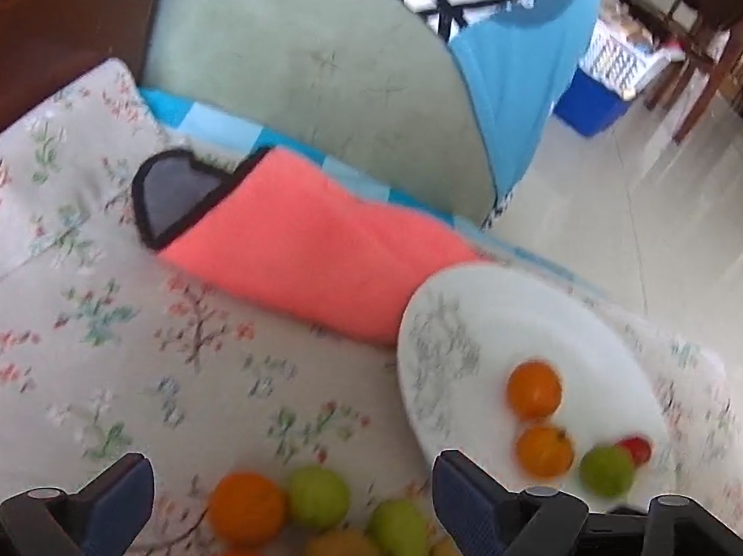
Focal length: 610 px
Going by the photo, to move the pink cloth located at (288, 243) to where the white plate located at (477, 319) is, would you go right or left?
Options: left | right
right
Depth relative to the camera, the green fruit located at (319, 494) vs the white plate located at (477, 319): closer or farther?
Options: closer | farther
closer
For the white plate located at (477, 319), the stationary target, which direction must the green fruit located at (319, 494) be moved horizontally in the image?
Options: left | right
right
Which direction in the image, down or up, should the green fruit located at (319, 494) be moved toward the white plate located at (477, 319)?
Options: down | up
up
